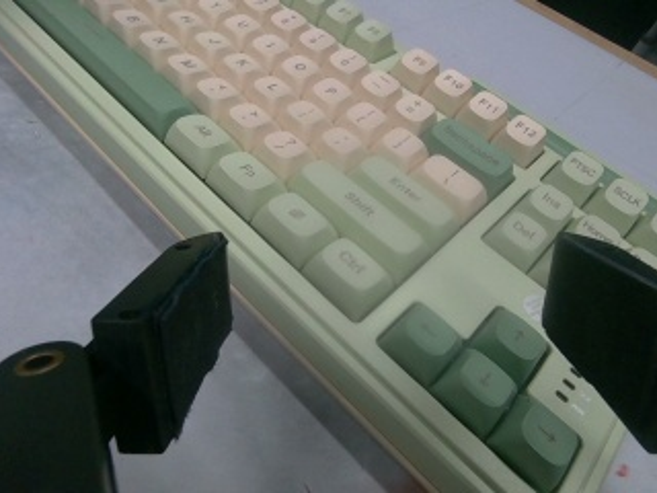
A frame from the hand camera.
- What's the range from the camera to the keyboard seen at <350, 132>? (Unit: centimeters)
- 16.7cm
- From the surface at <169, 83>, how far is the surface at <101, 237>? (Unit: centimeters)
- 6.2cm
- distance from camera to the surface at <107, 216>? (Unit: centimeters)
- 16.0cm
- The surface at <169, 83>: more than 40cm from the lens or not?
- nope
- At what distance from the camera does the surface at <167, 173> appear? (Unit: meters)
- 0.151m
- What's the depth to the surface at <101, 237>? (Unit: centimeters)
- 15.4cm
